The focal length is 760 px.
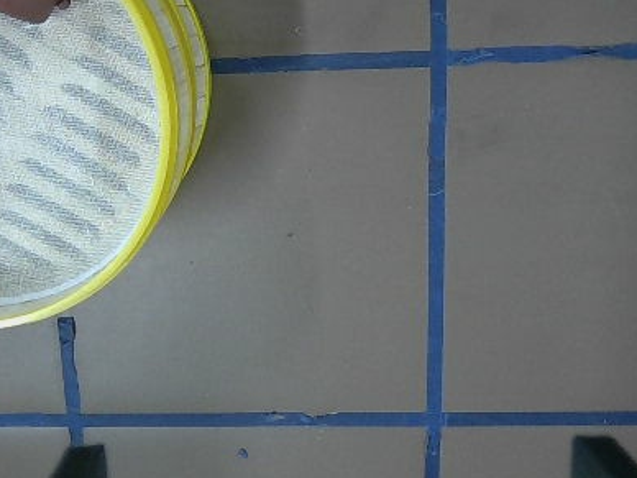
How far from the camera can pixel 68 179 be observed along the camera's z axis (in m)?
0.393

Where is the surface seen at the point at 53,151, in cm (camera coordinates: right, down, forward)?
(-13.8, -4.5, 38.9)

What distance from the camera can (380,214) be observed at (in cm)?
48.7

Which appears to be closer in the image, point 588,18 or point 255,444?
point 588,18

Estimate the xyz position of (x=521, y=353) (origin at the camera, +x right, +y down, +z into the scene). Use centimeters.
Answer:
(13.1, 7.4, 51.1)

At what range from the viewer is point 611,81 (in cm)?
45.9

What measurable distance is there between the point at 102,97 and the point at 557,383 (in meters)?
0.341

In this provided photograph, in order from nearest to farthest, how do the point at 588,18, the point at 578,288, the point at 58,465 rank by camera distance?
the point at 588,18
the point at 578,288
the point at 58,465

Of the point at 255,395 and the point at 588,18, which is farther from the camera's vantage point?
the point at 255,395

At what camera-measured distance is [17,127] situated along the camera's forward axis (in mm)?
386

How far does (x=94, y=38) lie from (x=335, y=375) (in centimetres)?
26.9

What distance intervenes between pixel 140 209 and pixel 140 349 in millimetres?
151

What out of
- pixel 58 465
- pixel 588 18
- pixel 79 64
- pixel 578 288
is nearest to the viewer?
pixel 79 64

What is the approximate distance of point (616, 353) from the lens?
51.0 centimetres

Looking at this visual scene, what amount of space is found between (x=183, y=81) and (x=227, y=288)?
0.167 m

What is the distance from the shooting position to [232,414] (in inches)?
20.63

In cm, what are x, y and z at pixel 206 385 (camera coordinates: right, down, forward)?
(-7.6, 9.8, 51.9)

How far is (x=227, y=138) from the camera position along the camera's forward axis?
47.5cm

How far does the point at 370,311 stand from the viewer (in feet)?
1.655

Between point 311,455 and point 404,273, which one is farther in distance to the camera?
point 311,455

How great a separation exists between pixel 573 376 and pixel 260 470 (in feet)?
0.716

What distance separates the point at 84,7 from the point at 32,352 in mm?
254

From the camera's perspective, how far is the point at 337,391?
0.520 meters
